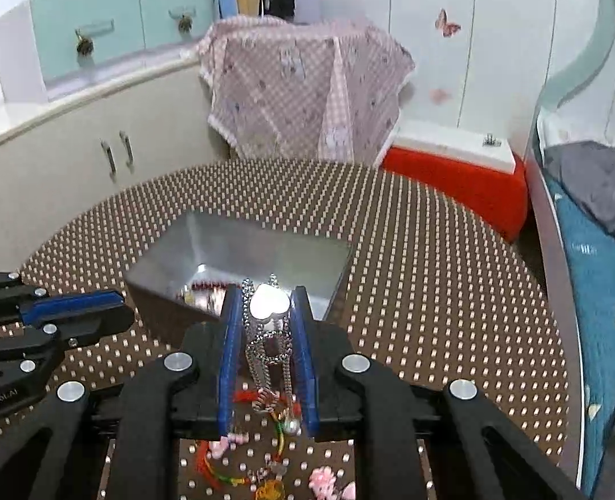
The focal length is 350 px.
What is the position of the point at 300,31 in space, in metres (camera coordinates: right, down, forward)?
(-0.004, -0.728, 1.022)

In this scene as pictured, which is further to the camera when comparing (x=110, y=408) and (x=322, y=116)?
(x=322, y=116)

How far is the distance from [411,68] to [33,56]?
1427mm

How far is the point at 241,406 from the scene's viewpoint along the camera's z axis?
226 millimetres

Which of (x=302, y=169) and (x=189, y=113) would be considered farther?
(x=189, y=113)

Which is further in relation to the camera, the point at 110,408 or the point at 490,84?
the point at 490,84

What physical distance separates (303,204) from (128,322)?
0.281 metres

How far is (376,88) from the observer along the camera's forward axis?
4.031 feet

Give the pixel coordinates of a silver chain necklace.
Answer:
(265, 351)

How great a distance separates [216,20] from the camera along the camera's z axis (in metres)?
1.080

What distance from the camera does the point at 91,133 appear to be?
73.3 cm

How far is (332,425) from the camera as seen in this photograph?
71 millimetres

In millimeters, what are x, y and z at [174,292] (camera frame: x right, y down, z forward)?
(-115, 39, 291)

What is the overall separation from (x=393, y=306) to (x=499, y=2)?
1.562 metres

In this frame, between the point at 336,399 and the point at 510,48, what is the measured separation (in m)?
1.712

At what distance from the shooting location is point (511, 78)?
1.279m

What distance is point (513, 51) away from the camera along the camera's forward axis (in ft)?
3.933

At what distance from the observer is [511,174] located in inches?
48.98
